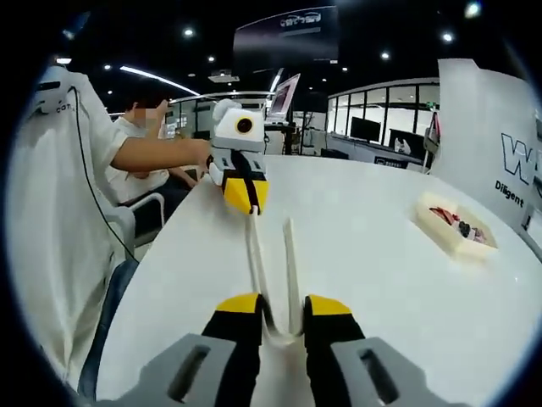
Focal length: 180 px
### camera distance: pixel (259, 133) less than pixel (205, 188)? Answer yes or no.
yes

### camera to pixel (132, 164) distance pls
Reply in plain English.
The depth is 28.5 cm.

### Is pixel (251, 96) farther from the camera than pixel (375, 93), or is it the other way around? Reply in plain English.
That's pixel (251, 96).

### Which is more close to camera, pixel (244, 167) or pixel (264, 334)? Reply in plain English.
pixel (264, 334)

### Pixel (264, 334) to pixel (244, 167), how far? Reply in plain English.
They're about 20.4 cm apart.

